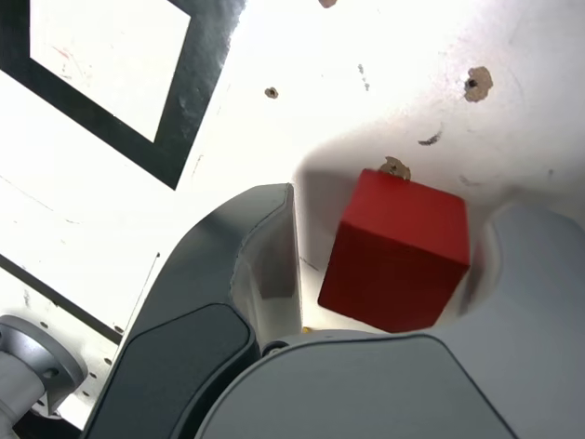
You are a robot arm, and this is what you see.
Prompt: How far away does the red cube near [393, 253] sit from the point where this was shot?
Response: around 10.8 centimetres

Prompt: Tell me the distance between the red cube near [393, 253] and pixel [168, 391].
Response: around 7.2 centimetres

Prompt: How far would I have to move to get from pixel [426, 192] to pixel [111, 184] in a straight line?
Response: around 16.2 centimetres

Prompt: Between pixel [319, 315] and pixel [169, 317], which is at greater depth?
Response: pixel [319, 315]

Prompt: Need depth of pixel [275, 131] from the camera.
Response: around 14.6 centimetres

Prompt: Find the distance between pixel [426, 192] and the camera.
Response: around 13.2 centimetres

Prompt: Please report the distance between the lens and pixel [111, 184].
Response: around 19.7 centimetres

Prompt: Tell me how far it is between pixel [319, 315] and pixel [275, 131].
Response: around 10.2 centimetres

